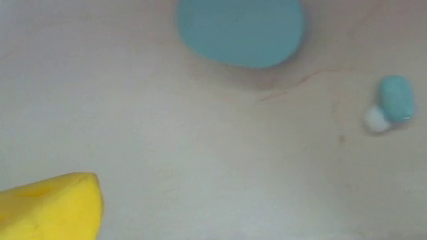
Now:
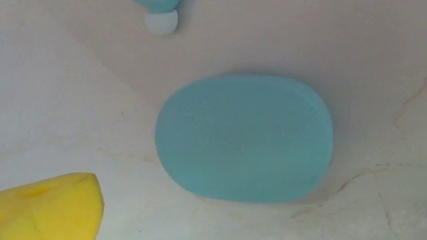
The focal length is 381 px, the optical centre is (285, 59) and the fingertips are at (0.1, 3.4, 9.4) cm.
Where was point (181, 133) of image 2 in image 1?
[196, 5]
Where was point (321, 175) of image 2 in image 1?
[292, 50]
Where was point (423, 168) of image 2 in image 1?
[364, 72]
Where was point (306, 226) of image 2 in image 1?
[272, 107]
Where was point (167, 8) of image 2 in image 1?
out of view
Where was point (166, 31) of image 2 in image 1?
out of view
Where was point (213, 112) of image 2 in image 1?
out of view
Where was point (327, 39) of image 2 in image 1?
out of view
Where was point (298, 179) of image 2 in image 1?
[275, 50]
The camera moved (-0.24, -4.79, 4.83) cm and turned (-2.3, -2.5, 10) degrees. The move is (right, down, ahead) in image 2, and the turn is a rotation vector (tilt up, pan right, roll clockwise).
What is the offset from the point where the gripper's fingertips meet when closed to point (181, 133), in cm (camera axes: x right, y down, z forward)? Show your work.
Same point in image 1: (196, 5)
Lens distortion: small
With the camera's turn undone = (196, 5) rotated by (2.3, 2.5, -10) degrees = (204, 5)
Shift in y = 5 - 133 = -128 px
Pixels from centre = 5 - 59 = -54 px
Depth = (focal length · move down - pixels from centre · move ahead) / shift = (381 · (-4.79) - (-54) · 4.83) / (-128) = (-1824.99 - (-260.82)) / (-128) = -1564.17 / (-128) = 12.2 cm
Right of the camera = (x - centre x) · depth / focal length = (181 - 285) · 12.2 / 381 = -3.3 cm
Down from the camera = (y - centre y) · depth / focal length = (133 - 59) · 12.2 / 381 = 2.4 cm
Offset = (right, down, depth) - fingertips = (-3.3, 2.4, 12.2) - (0.1, 3.4, 9.4) = (-3.4, -1.0, 2.8) cm
Would the fingertips close on that exact spot? no
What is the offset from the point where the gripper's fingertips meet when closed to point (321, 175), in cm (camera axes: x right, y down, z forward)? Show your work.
Same point in image 1: (292, 50)
Lens distortion: small
With the camera's turn undone = (292, 50) rotated by (2.3, 2.5, -10) degrees = (306, 32)
Shift in y = 32 - 175 = -143 px
Pixels from centre = 32 - 59 = -27 px
Depth = (focal length · move down - pixels from centre · move ahead) / shift = (381 · (-4.79) - (-27) · 4.83) / (-143) = (-1824.99 - (-130.41)) / (-143) = -1694.58 / (-143) = 11.9 cm
Right of the camera = (x - centre x) · depth / focal length = (321 - 285) · 11.9 / 381 = 1.1 cm
Down from the camera = (y - centre y) · depth / focal length = (175 - 59) · 11.9 / 381 = 3.6 cm
Offset = (right, down, depth) - fingertips = (1.1, 3.6, 11.9) - (0.1, 3.4, 9.4) = (1.0, 0.2, 2.5) cm
Would the fingertips close on that exact spot? no
